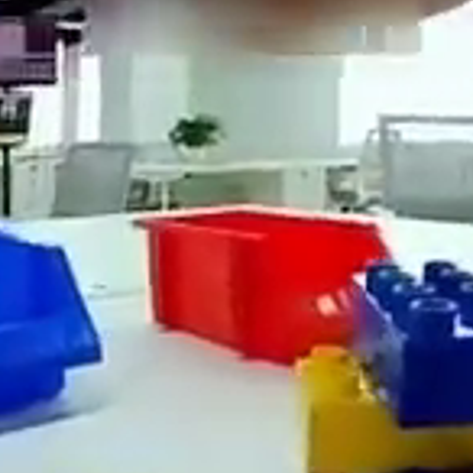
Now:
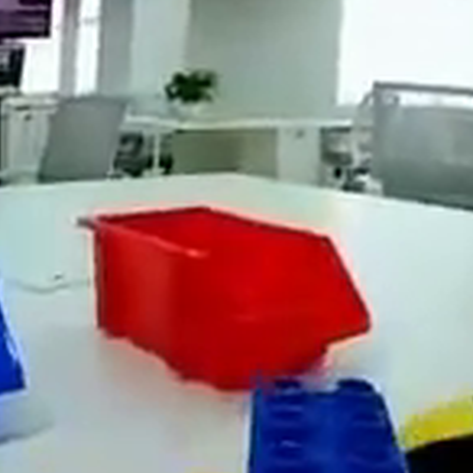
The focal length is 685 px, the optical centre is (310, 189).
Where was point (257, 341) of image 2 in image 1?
[314, 320]
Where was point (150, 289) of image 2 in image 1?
[210, 276]
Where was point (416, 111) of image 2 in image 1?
[420, 145]
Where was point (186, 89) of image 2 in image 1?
[191, 133]
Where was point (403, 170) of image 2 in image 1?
[412, 201]
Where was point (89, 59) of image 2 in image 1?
[90, 111]
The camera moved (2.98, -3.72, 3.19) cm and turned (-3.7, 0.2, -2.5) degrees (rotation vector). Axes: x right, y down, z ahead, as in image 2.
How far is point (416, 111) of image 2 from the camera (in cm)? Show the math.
Match in image 1: (420, 145)
Lens distortion: small
Corrected for the turn = (420, 145) rotated by (3.7, -0.2, 2.5) degrees = (421, 105)
Parallax in y = 105 − 111 = -6 px, too small to triangulate
Depth ≈ 236.7 cm
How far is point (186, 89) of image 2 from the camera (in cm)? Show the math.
Match in image 1: (191, 133)
Lens distortion: small
Corrected for the turn = (191, 133) rotated by (3.7, -0.2, 2.5) degrees = (191, 83)
Parallax in y = 83 − 89 = -6 px, too small to triangulate
Depth ≈ 462.1 cm
